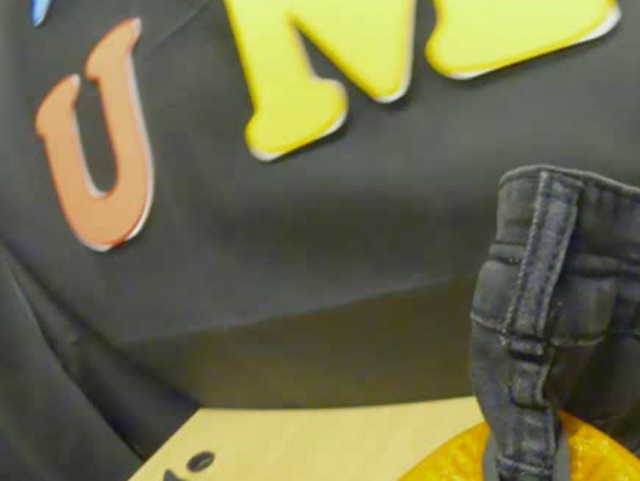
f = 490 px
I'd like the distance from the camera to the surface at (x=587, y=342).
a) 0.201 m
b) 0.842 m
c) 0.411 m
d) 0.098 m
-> d
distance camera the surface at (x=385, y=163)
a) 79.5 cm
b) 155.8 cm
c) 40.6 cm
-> c
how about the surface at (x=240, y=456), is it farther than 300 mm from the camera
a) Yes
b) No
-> a
